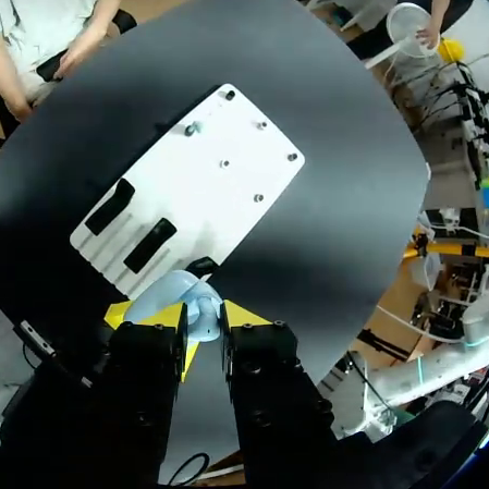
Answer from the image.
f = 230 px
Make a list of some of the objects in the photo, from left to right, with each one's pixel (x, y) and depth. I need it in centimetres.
black plastic part: [109, 210], 23.0 cm
black plastic part: [163, 230], 23.4 cm
black plastic part: [205, 266], 24.3 cm
black plastic part: [365, 335], 72.6 cm

